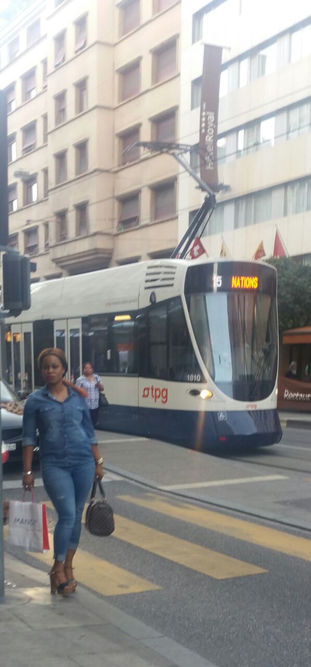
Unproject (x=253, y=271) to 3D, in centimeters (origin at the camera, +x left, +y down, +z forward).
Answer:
(-169, -108, 1370)

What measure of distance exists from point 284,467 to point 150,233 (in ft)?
79.3

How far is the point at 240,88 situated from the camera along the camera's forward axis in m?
30.7

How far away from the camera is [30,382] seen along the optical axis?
19.7 metres

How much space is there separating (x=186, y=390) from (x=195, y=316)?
1.24 metres

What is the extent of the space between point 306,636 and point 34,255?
41.7 m

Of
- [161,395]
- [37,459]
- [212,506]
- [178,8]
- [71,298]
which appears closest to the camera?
[212,506]

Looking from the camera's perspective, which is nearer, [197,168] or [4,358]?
[4,358]

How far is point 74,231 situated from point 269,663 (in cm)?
3626

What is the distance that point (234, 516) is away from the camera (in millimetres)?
8430

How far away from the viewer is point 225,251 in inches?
1206

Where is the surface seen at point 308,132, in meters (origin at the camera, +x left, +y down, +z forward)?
(-5.31, -6.99, 27.48)

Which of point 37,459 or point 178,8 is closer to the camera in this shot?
point 37,459

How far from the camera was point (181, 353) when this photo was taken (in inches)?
529

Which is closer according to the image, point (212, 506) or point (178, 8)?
point (212, 506)

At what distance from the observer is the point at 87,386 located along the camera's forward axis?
13383mm

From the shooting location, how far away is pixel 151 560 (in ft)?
21.8

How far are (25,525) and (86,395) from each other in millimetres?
994

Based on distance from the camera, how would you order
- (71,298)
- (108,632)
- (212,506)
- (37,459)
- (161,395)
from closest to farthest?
1. (108,632)
2. (212,506)
3. (37,459)
4. (161,395)
5. (71,298)

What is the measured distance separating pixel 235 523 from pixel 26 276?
12.1ft

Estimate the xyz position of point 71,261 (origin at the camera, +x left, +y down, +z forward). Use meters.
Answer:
(4.20, -3.61, 39.66)

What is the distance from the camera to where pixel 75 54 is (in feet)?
130

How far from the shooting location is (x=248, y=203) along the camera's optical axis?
1200 inches
